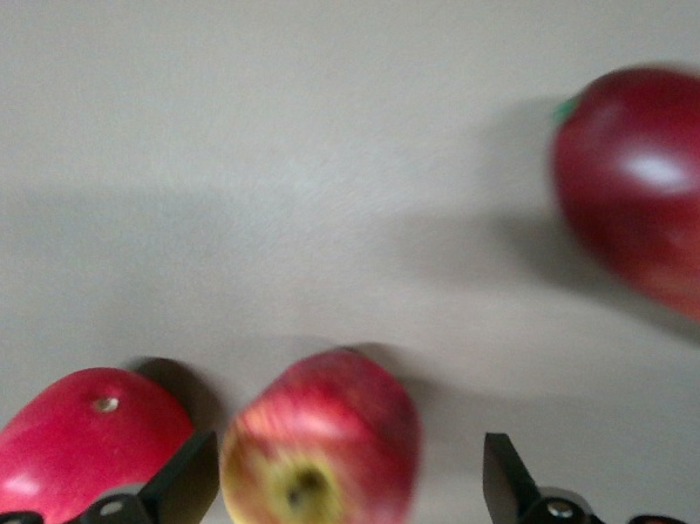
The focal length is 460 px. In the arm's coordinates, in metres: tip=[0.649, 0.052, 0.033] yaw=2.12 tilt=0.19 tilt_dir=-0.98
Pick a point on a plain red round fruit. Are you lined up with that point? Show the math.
Plain red round fruit: at (82, 429)
Going straight down, the gripper lands at: (350, 458)
Gap right in the picture: about -0.095 m
Gap up in the picture: about 0.012 m
Picture right, in the arm's axes = (cos(yaw), sin(yaw)) = (cos(2.12), sin(2.12)) = (-0.522, 0.853)
Picture up, in the arm's axes = (-sin(yaw), cos(yaw)) = (-0.853, -0.522)
Move = gap right * picture right + gap up * picture up = -0.095 * (-0.522, 0.853) + 0.012 * (-0.853, -0.522) = (0.039, -0.087) m
Goal = tip + move = (0.649, 0.052) + (0.039, -0.087) = (0.688, -0.035) m
Length of the move = sqrt(0.039^2 + (-0.087)^2) = 0.095 m
Lined up (within 0.02 m)? 0.095 >= 0.02, so no
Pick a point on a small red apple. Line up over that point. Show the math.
Small red apple: at (318, 455)
Going straight down, the gripper lands at: (350, 458)
Gap right in the picture: about -0.003 m
Gap up in the picture: about 0.012 m
Picture right, in the arm's axes = (cos(yaw), sin(yaw)) = (cos(2.12), sin(2.12)) = (-0.522, 0.853)
Picture up, in the arm's axes = (-sin(yaw), cos(yaw)) = (-0.853, -0.522)
Move = gap right * picture right + gap up * picture up = -0.003 * (-0.522, 0.853) + 0.012 * (-0.853, -0.522) = (-0.009, -0.009) m
Goal = tip + move = (0.649, 0.052) + (-0.009, -0.009) = (0.640, 0.043) m
Length of the move = sqrt((-0.009)^2 + (-0.009)^2) = 0.013 m
Already lined up (within 0.02 m)? 0.013 < 0.02, so yes
